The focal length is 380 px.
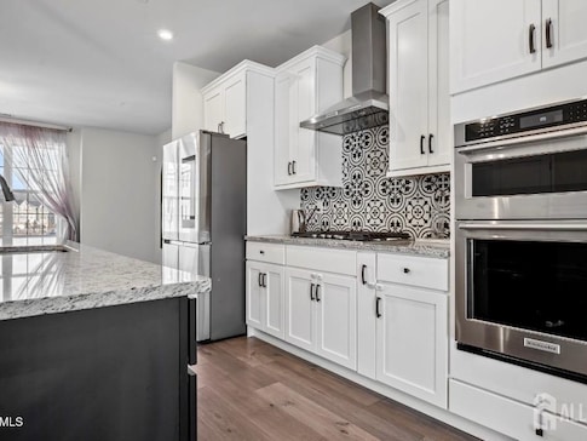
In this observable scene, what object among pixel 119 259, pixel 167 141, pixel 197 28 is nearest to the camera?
pixel 119 259

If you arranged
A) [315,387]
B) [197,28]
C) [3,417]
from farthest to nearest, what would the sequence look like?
[197,28], [315,387], [3,417]

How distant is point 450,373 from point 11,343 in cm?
180

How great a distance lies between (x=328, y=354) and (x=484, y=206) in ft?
4.72

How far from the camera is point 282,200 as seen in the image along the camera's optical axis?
12.3 feet

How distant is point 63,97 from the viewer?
5231 millimetres

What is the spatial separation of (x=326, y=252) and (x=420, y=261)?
749 mm

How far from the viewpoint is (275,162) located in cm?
363

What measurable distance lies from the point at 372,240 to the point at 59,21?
3.12 metres

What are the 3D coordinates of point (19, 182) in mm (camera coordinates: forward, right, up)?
(6457, -4467, 623)

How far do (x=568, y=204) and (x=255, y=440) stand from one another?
175 centimetres

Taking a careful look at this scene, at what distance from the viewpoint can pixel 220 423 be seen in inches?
80.0

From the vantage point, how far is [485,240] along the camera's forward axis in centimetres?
174

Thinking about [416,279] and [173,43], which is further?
[173,43]

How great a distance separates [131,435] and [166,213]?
3.24 metres

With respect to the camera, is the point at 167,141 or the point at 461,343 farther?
the point at 167,141

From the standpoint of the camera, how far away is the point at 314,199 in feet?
12.2

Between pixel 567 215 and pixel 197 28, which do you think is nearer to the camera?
pixel 567 215

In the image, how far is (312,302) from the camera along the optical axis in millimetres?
2719

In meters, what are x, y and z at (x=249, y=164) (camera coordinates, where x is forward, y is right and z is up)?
(3.53, -0.39, 0.51)

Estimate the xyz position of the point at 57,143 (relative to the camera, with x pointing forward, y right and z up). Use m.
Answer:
(6.72, -4.03, 1.31)

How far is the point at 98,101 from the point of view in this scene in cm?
538

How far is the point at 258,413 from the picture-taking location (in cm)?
212
